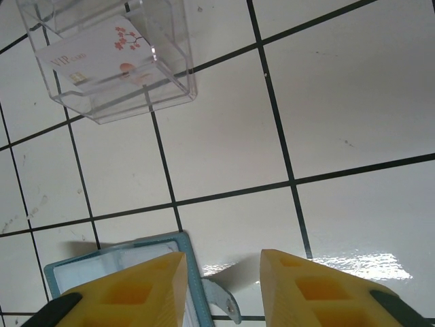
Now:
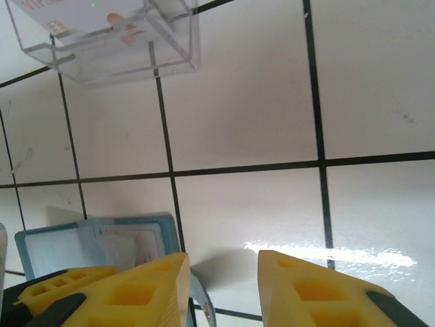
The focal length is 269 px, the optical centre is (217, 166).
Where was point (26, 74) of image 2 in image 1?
[38, 131]
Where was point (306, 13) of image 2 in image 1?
[265, 73]
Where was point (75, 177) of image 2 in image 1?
[88, 216]
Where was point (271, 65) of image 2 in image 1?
[244, 111]
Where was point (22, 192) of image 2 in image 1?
[37, 235]
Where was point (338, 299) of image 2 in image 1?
on the gripper
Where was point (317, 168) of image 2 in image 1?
[289, 187]
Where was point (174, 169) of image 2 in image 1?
[176, 199]
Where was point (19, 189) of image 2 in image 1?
[35, 232]
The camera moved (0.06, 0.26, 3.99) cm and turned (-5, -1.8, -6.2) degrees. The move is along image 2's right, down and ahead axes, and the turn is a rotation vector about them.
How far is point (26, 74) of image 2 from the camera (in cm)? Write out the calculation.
Same point in image 1: (38, 131)
Lens distortion: small
With the camera's turn undone = (38, 131) rotated by (5, 1.8, 6.2) degrees = (53, 89)
Shift in x = 53 − 26 = 27 px
Pixels from centre = 53 − 217 = -164 px
Depth = (focal length × move right − pixels from centre × move ahead) / shift = (269 × 0.06 − (-164) × 3.99) / 27 = (16.14 − (-654.36)) / 27 = 670.5 / 27 = 24.8 cm
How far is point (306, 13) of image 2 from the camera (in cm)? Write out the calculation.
Same point in image 1: (265, 73)
Lens distortion: small
With the camera's turn undone = (265, 73) rotated by (5, 1.8, 6.2) degrees = (287, 52)
Shift in y = 52 − 13 = 39 px
Pixels from centre = 52 − 166 = -114 px
Depth = (focal length × move down − pixels from centre × move ahead) / shift = (269 × 0.26 − (-114) × 3.99) / 39 = (69.94 − (-454.86)) / 39 = 524.8 / 39 = 13.5 cm
